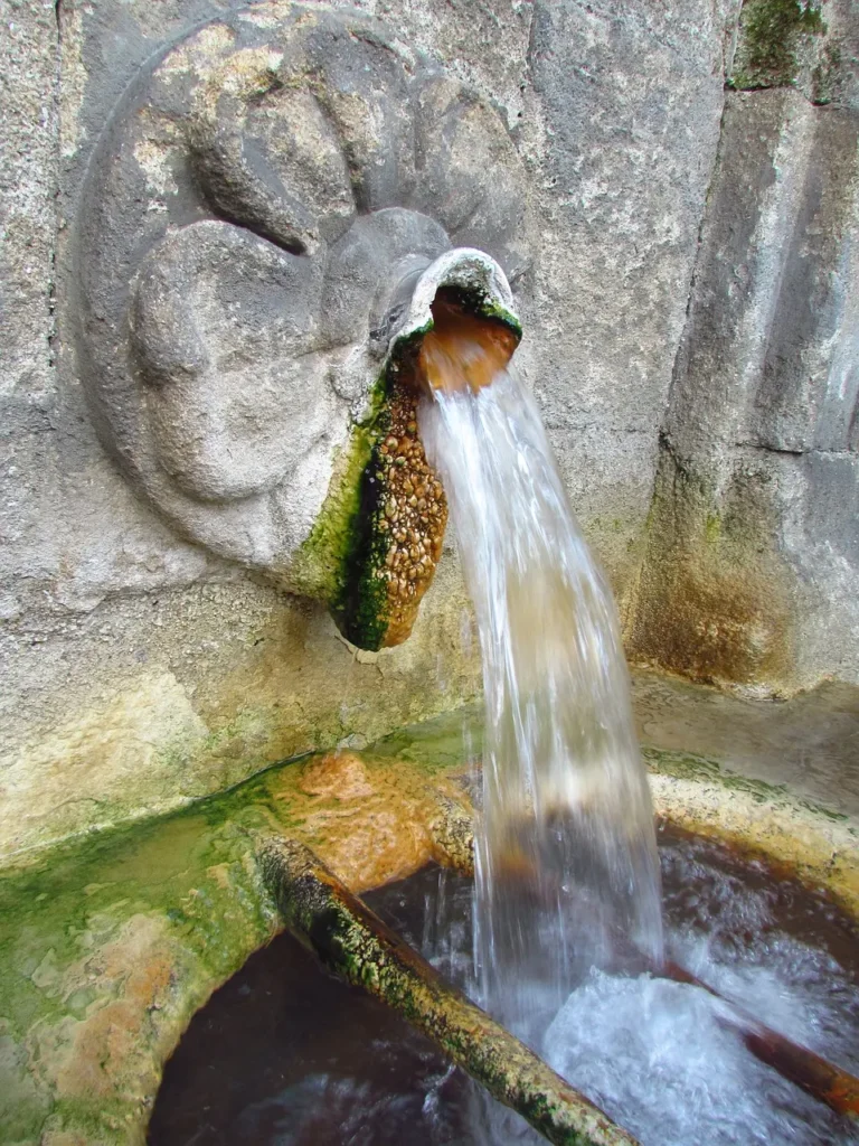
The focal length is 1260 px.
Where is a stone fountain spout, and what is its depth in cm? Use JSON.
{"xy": [395, 437], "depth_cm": 118.5}
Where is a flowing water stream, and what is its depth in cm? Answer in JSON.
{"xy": [540, 710], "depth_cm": 130.3}
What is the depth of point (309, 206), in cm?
109.8
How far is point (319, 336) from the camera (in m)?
1.140
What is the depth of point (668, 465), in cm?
165.4
